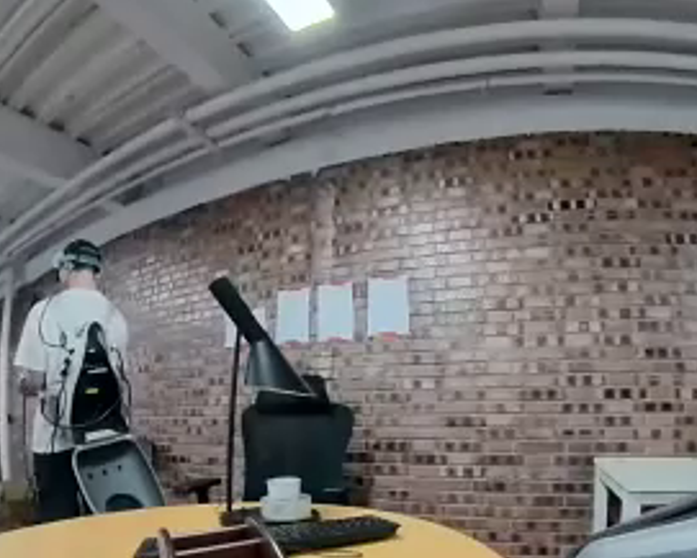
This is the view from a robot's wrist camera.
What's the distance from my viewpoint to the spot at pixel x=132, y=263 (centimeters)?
311
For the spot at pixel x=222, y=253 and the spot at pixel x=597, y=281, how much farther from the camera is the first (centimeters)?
104
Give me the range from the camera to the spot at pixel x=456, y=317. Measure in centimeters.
186
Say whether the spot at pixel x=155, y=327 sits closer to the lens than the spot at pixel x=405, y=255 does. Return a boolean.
false
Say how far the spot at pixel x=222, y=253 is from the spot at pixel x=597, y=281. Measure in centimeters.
223
